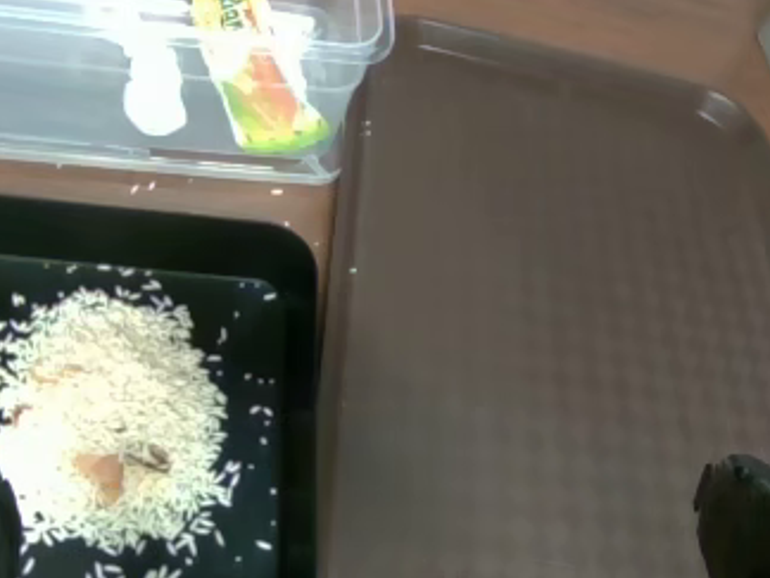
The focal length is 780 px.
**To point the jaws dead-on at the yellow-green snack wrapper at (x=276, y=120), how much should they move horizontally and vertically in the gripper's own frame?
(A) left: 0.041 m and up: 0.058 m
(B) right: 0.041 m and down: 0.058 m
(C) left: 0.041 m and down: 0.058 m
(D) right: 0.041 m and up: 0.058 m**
C

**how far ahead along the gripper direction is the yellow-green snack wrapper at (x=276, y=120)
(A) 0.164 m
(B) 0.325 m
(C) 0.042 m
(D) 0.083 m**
B

